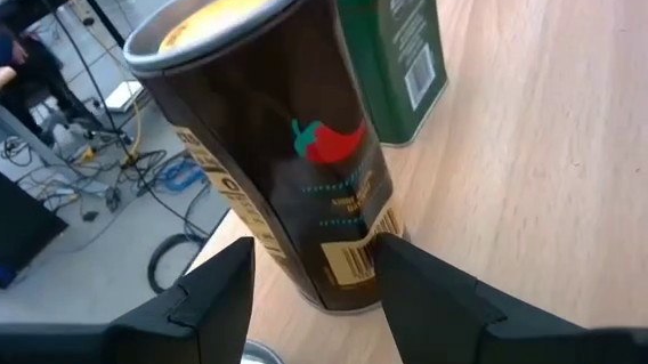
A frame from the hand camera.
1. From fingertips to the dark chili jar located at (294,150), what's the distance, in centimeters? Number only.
3.9
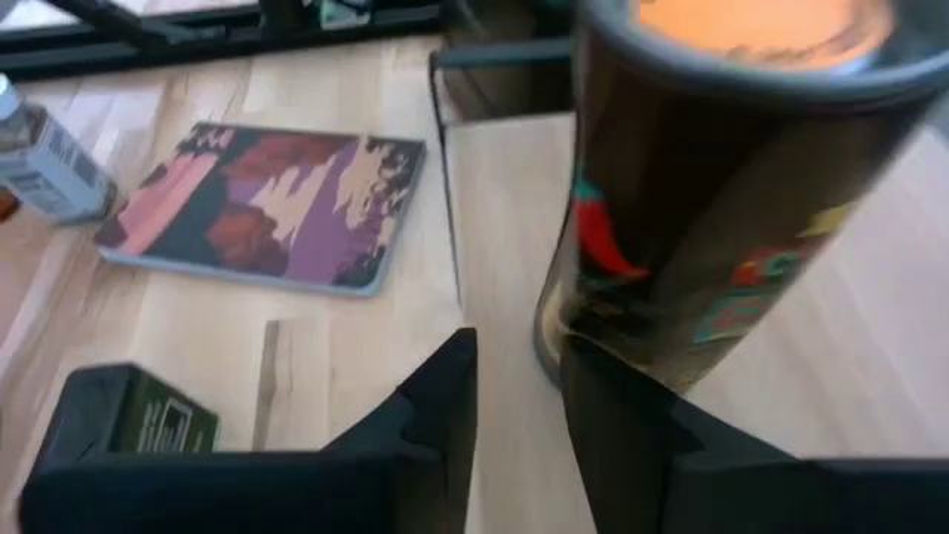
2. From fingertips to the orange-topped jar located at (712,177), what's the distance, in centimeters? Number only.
6.1
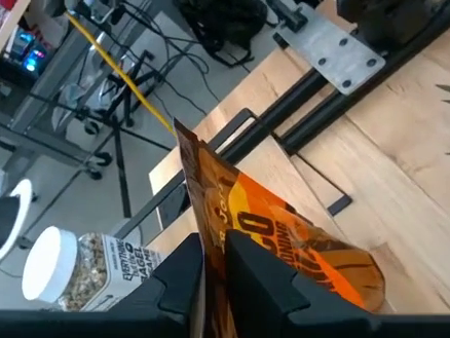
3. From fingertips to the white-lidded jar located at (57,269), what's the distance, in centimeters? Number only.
11.6
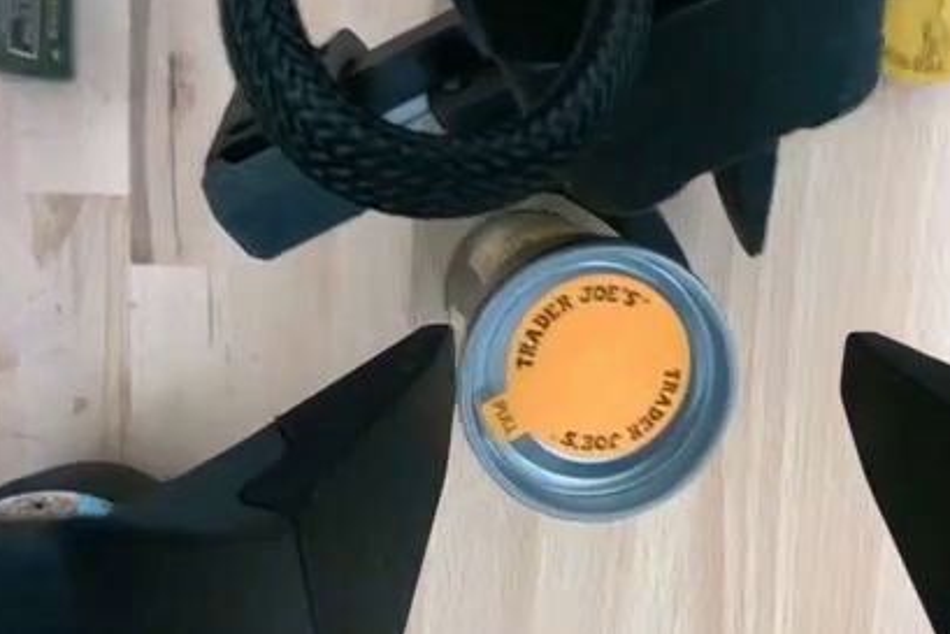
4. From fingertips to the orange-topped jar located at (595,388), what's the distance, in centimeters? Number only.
2.2
